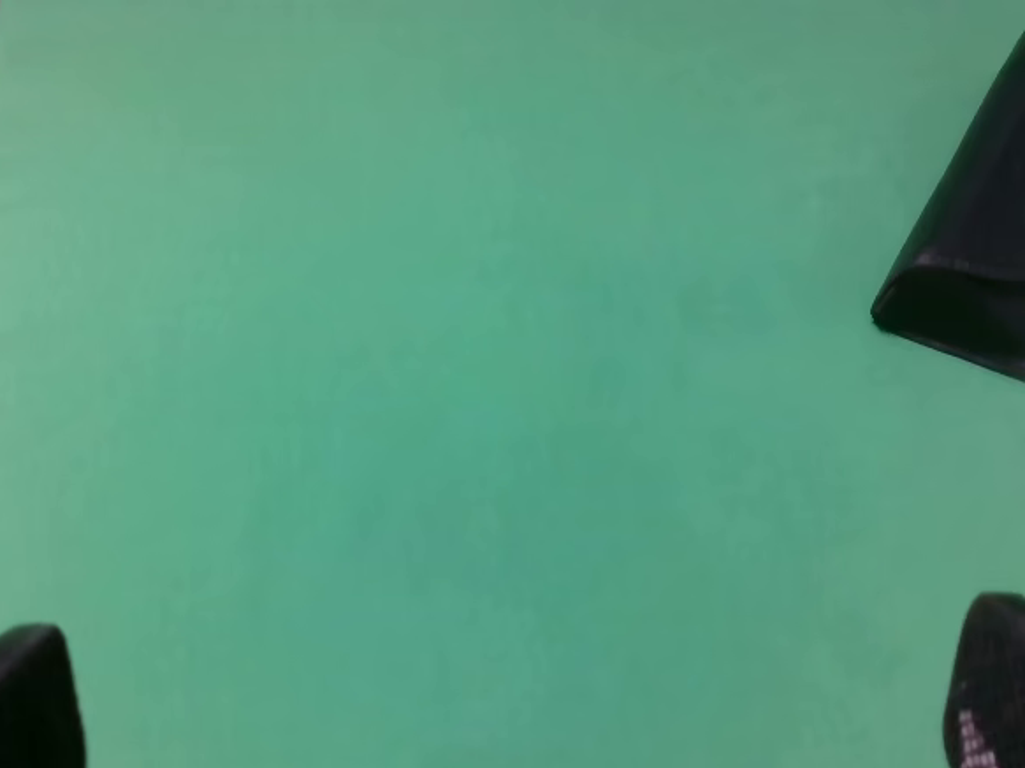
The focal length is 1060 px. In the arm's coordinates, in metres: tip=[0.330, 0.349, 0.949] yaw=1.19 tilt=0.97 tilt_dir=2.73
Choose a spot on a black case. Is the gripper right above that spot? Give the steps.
Black case: at (964, 246)
Spot straight below the gripper: below the picture
Offset right in the picture ≈ 0.194 m
Offset up in the picture ≈ 0.234 m
Picture right, in the arm's axes = (cos(yaw), sin(yaw)) = (cos(1.19), sin(1.19)) = (0.372, 0.928)
Picture up, in the arm's axes = (-sin(yaw), cos(yaw)) = (-0.928, 0.372)
Move = offset right × picture right + offset up × picture up = 0.194 × (0.372, 0.928) + 0.234 × (-0.928, 0.372) = (-0.145, 0.267) m
Target = tip + move = (0.330, 0.349) + (-0.145, 0.267) = (0.185, 0.616) m
Distance to move = √((-0.145)² + 0.267²) = 0.304 m
Lined up (within 0.02 m)? 0.304 ≥ 0.02, so no
